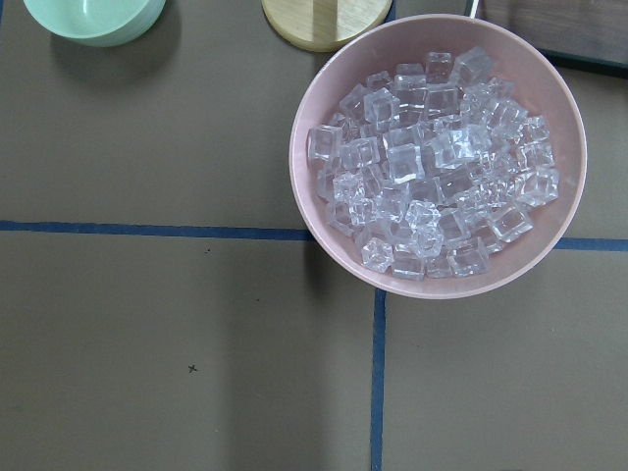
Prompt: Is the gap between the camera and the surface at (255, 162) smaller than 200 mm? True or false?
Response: false

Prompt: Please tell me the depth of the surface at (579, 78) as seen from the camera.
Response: 408 mm

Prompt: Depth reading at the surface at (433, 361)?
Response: 395 mm

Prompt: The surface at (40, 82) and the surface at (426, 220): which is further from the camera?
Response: the surface at (40, 82)

